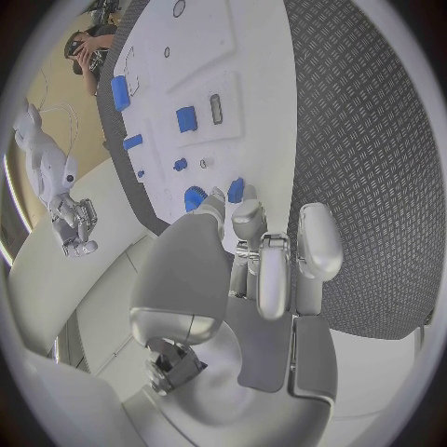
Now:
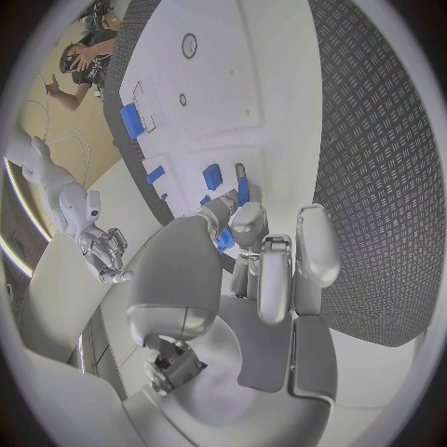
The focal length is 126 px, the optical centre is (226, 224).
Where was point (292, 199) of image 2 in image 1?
[275, 127]
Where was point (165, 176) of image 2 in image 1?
[143, 146]
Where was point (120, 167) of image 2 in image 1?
[107, 166]
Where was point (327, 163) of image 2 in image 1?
[308, 79]
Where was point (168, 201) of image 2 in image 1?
[145, 182]
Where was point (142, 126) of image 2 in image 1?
[128, 94]
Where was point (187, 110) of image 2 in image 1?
[170, 60]
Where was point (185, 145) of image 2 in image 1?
[164, 101]
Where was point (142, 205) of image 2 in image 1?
[127, 209]
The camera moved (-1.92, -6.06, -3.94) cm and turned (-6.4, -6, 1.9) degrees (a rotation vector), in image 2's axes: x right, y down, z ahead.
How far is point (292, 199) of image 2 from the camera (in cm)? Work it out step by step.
Same point in image 1: (275, 127)
Lens distortion: too large to triangulate
Estimated depth ≈ 12.2 cm
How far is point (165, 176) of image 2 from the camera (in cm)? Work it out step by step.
Same point in image 1: (143, 146)
Lens distortion: too large to triangulate
Estimated depth ≈ 24.7 cm
